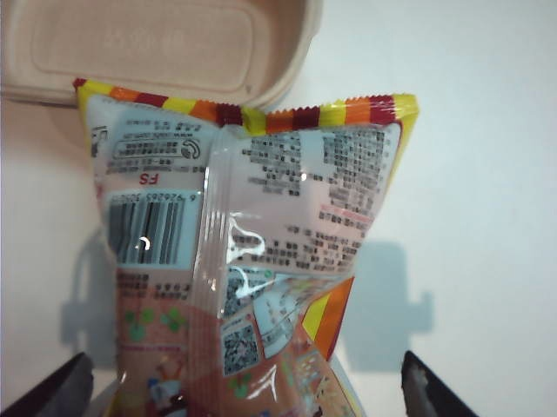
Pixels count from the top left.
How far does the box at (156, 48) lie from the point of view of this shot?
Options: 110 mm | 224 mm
224 mm

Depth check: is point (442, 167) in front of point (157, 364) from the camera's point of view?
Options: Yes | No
No

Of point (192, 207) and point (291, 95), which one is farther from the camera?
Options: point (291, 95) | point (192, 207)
point (291, 95)

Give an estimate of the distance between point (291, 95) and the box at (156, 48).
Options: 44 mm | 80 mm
80 mm

